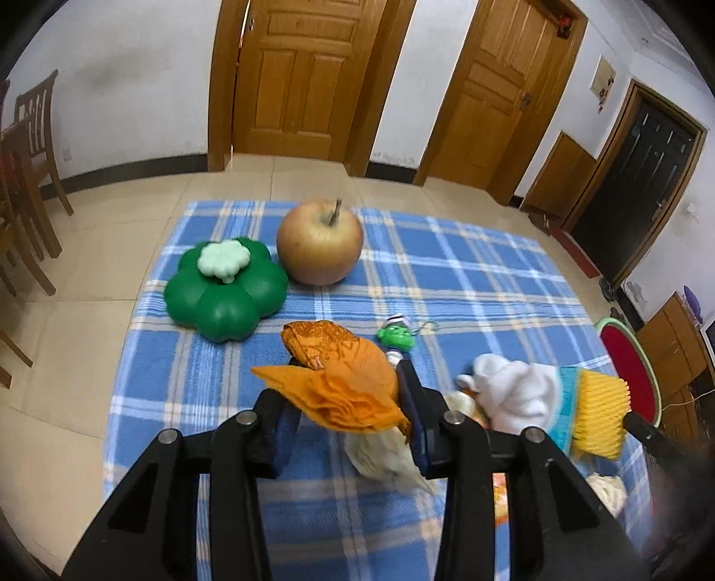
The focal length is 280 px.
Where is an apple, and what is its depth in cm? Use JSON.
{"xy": [318, 241], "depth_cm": 19.2}
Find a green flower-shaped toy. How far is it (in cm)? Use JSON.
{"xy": [224, 311], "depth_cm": 16.5}
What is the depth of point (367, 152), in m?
1.535
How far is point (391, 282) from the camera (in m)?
0.253
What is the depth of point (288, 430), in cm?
8.1
